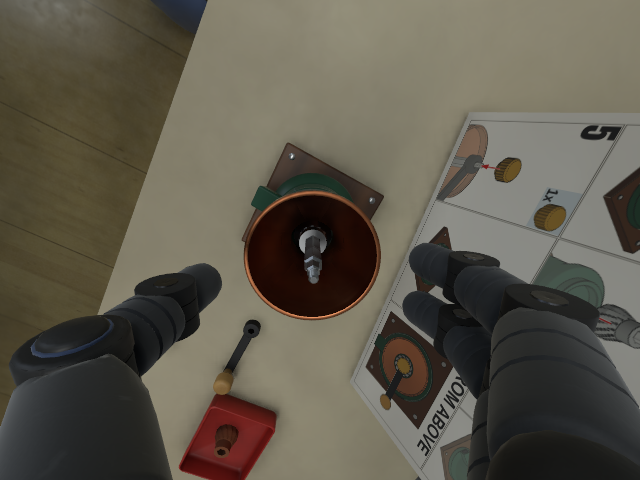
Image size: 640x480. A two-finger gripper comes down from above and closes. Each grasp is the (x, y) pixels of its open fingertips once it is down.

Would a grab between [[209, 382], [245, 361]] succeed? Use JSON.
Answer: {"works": true}

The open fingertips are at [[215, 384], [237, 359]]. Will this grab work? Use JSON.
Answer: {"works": true}

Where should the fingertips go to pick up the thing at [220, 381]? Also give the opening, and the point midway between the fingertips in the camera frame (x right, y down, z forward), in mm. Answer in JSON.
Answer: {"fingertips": [[208, 360], [251, 371]], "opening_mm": 67, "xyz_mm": [-138, 194, 398]}

